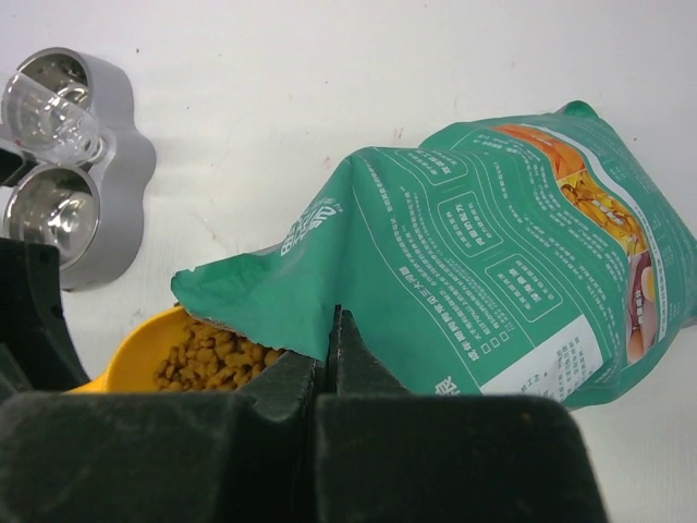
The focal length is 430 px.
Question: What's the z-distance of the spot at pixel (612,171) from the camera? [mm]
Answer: 270 mm

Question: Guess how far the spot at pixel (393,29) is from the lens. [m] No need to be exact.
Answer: 0.49 m

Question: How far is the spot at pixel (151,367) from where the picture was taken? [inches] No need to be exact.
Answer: 7 in

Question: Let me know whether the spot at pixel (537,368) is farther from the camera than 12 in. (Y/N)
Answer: N

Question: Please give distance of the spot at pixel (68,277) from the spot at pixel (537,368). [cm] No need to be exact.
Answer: 50 cm

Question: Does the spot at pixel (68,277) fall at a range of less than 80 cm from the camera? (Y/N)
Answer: Y

